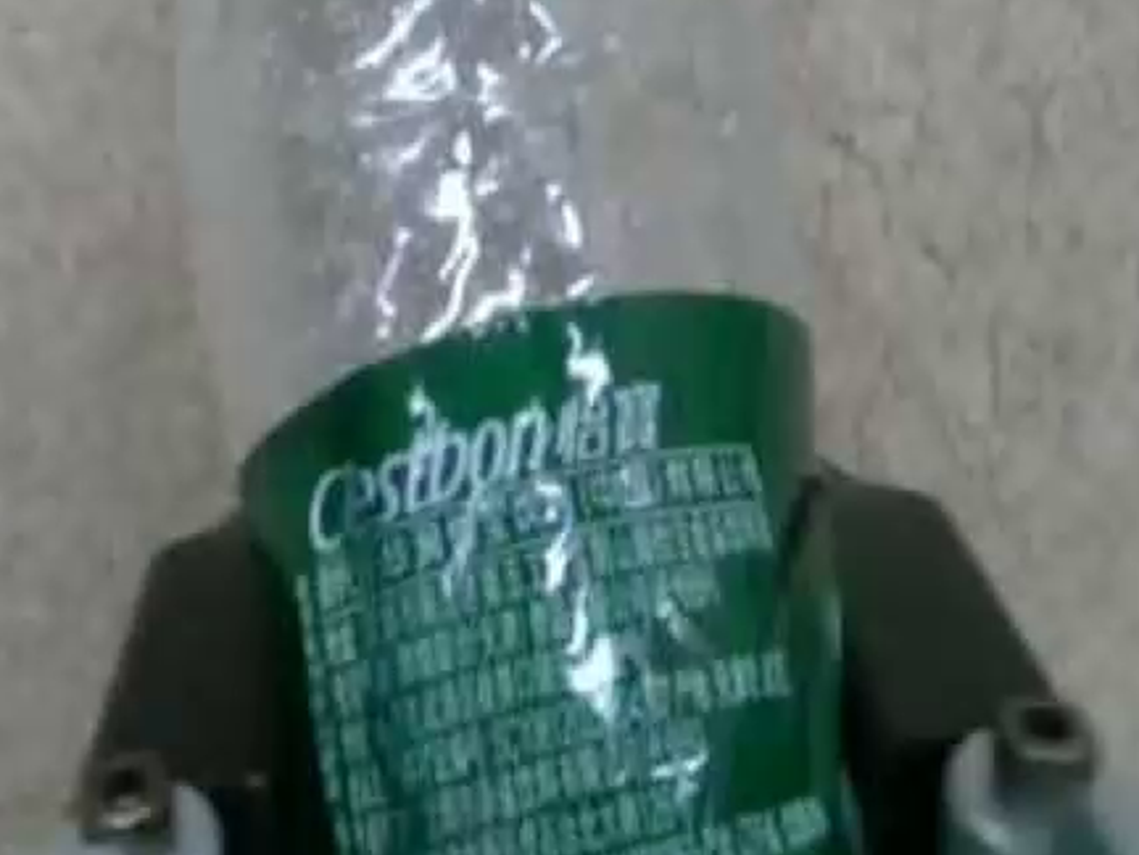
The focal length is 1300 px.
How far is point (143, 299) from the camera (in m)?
0.14
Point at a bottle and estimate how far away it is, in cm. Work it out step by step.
Location: (499, 283)
Edges: (227, 421), (807, 347)
Size in pixels = sqrt((807 - 227)^2 + (421 - 347)^2) = 585 px
Actual size: about 4.8 cm
Distance = focal length * actual size / size in pixels = 1300 * 4.8 / 585 = 10.7 cm
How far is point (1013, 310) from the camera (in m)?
0.15
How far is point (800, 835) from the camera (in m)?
0.09
